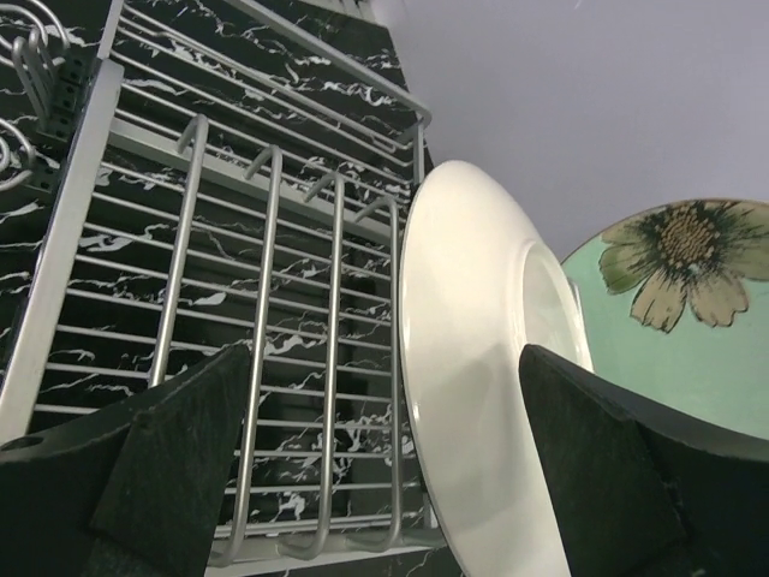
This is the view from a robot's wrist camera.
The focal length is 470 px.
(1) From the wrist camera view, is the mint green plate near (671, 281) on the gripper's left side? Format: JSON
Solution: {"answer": false}
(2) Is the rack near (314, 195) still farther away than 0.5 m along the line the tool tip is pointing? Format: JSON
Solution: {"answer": false}
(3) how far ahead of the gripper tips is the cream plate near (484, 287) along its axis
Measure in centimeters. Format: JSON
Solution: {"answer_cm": 2.5}
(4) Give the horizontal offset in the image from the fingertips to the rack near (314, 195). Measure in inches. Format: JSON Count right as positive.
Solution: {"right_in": -2.9}
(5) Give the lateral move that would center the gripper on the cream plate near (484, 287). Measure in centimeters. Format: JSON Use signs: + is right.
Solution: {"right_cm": 3.5}
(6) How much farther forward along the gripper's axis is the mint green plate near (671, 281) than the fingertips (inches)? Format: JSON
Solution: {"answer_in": 3.6}
